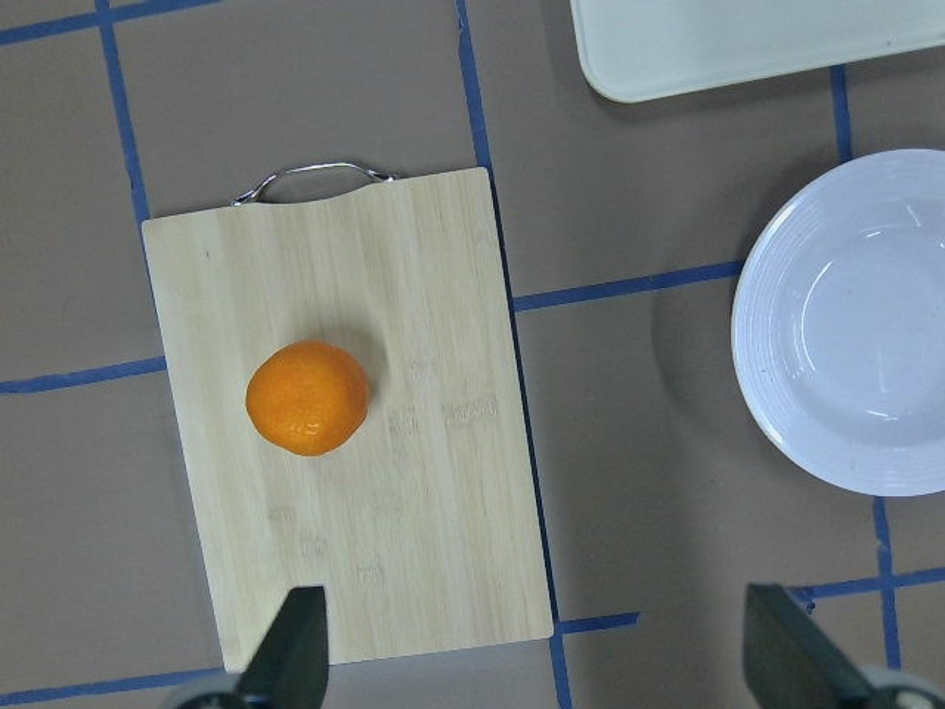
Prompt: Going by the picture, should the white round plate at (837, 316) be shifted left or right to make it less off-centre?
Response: left

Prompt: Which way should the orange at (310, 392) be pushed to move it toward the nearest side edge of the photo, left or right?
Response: left

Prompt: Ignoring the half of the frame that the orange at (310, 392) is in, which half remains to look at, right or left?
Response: right

